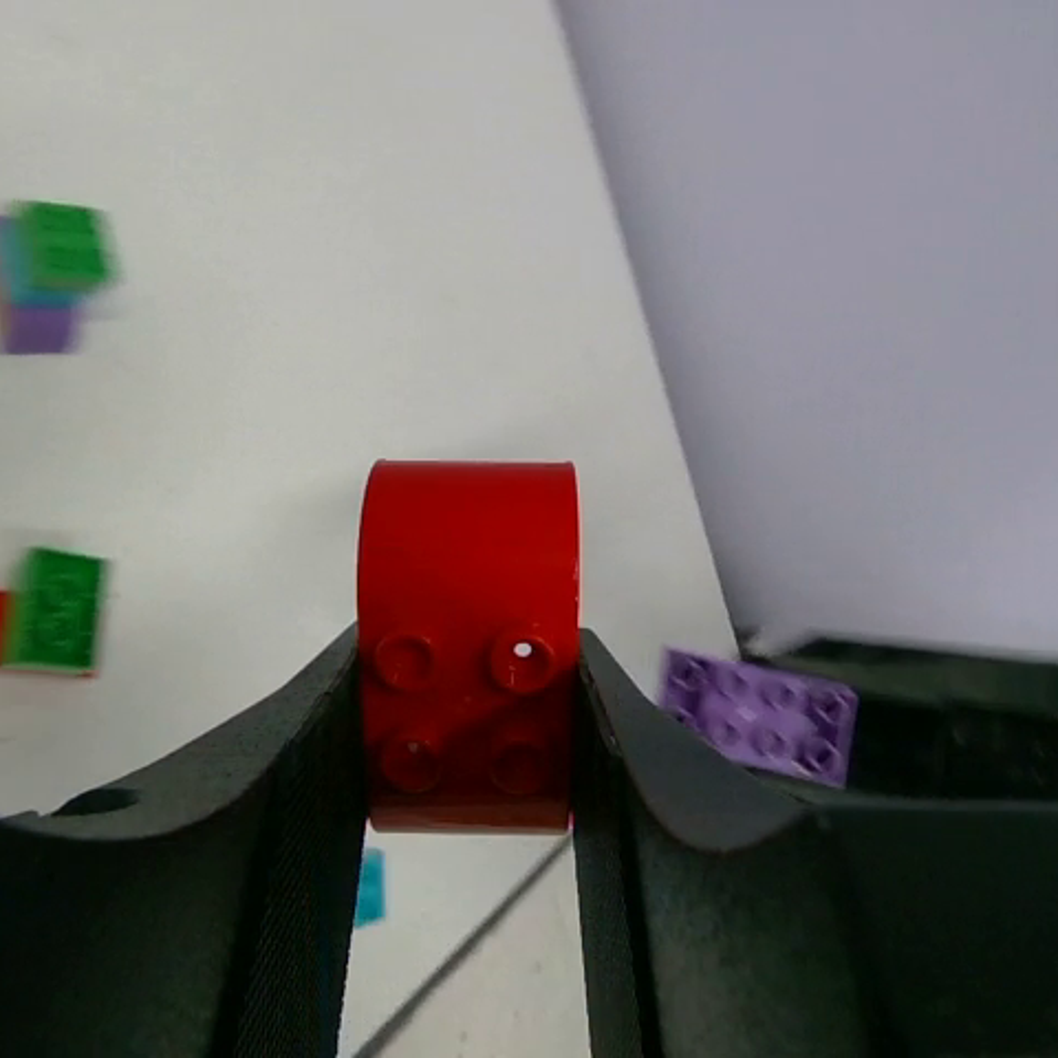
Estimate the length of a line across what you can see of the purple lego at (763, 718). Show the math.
True size ≈ 6.4 cm
Edges: (662, 698), (852, 737)
Apparent size = √((852 − 662)² + (737 − 698)²) = 194 px
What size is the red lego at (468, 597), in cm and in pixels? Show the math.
True size ≈ 5.5 cm
Edges: (468, 463), (468, 829)
Apparent size = 829 − 463 = 366 px
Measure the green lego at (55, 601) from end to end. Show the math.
True size ≈ 4.9 cm
Edges: (48, 671), (60, 553)
Apparent size = √((60 − 48)² + (671 − 553)²) = 119 px
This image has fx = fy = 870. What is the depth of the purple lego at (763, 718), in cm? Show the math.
Depth = focal length × true size / apparent size = 870 × 6.4 / 194 = 28.7 cm
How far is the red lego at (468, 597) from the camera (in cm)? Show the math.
Depth = focal length × true size / apparent size = 870 × 5.5 / 366 = 13.1 cm
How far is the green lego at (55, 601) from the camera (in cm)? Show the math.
Depth = focal length × true size / apparent size = 870 × 4.9 / 119 = 35.8 cm
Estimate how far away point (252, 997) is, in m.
0.075
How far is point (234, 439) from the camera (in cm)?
46.9
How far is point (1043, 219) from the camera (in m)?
0.677
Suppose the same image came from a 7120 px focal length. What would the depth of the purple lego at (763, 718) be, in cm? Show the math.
Depth = focal length × true size / apparent size = 7120 × 6.4 / 194 = 234.9 cm
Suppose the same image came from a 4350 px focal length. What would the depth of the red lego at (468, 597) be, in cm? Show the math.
Depth = focal length × true size / apparent size = 4350 × 5.5 / 366 = 65.4 cm
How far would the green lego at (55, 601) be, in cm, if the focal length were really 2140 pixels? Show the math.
Depth = focal length × true size / apparent size = 2140 × 4.9 / 119 = 88.1 cm
